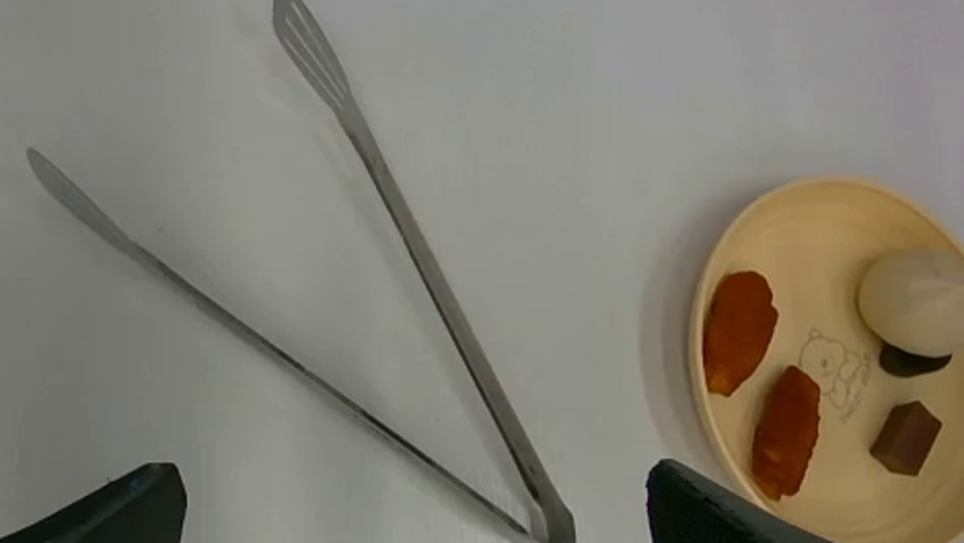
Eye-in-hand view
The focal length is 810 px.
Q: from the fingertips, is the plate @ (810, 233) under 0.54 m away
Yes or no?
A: Yes.
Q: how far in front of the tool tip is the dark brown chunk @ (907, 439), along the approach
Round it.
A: Roughly 0.16 m.
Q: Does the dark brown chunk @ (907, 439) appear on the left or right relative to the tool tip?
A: Right.
